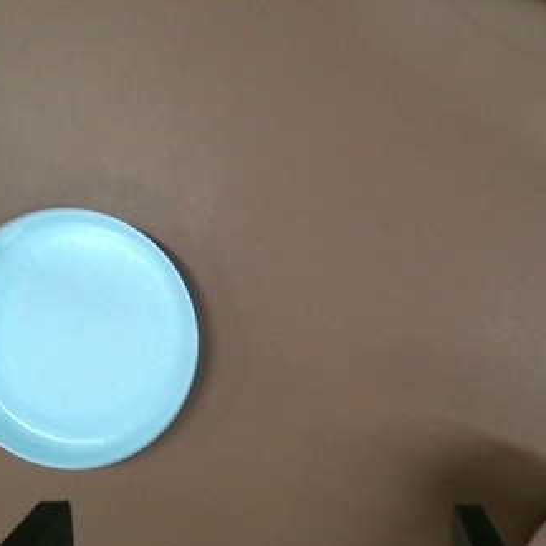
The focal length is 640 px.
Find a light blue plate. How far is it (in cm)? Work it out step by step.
Pixel: (70, 335)
Edge pixels: (70, 209), (70, 467)
Span in pixels = 467 − 209 = 258 px
True span ≈ 18.6 cm
Depth = focal length × true span ÷ span in pixels = 640 × 18.6 ÷ 258 = 46.1 cm
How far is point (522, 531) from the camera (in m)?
0.470
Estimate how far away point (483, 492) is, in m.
0.469
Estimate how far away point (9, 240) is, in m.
0.459
